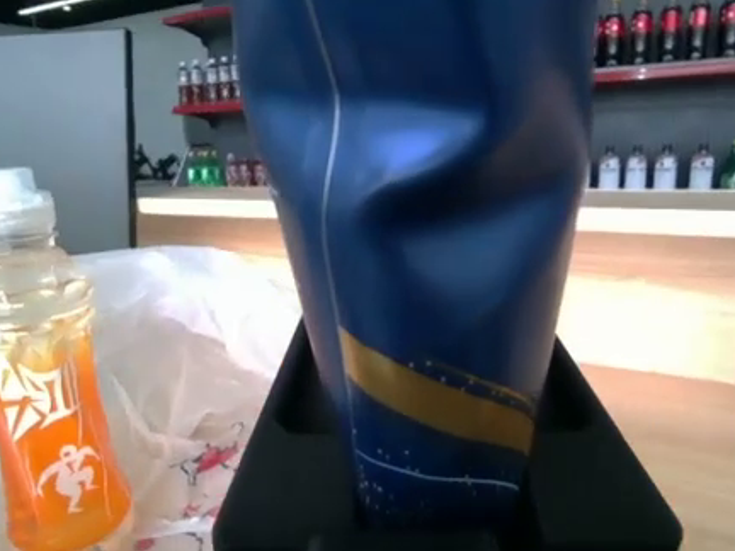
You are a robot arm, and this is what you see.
Compared with the bottle seen at (38, 403), is the surface at (645, 123) farther from the camera? Reply YES or NO.
Answer: YES
The surface at (626, 543) and the surface at (145, 490): which one is nearer to the camera?
Answer: the surface at (626, 543)
How far is the bottle seen at (38, 403) away from the surface at (21, 116)? Use centimetres.
Answer: 50.5 cm
I want to know how far the surface at (21, 315) is from the camera. Use centimetres.
Answer: 28.5 cm
Tell me which of the surface at (319, 497) and the surface at (637, 63) is more distant from the lens.
Answer: the surface at (637, 63)
What's the distance to the surface at (21, 116) from the camera position? Use centimetres.
Answer: 66.0 cm
Measure the straight-line distance from the surface at (145, 490) to the surface at (637, 63). Use centimetres.
Answer: 173.0 cm
